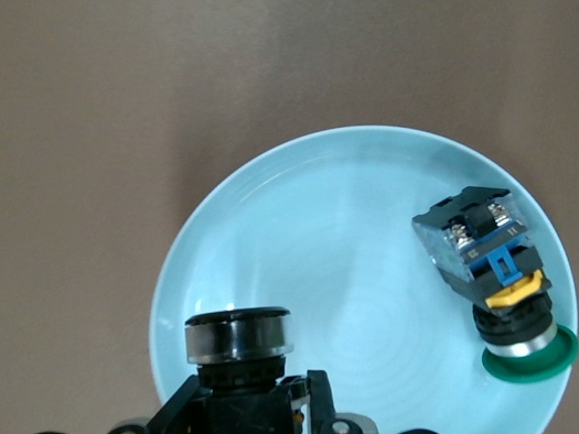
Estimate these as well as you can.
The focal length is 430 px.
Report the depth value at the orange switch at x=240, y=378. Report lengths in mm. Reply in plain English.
Somewhere near 126 millimetres.

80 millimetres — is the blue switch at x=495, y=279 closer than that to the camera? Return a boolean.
false

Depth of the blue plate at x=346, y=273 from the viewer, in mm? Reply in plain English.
Looks like 196 millimetres.

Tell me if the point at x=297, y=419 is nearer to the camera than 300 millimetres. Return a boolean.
true

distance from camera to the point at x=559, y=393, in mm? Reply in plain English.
Looks like 187 millimetres.

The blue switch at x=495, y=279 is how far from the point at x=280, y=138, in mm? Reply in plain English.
About 104 millimetres.

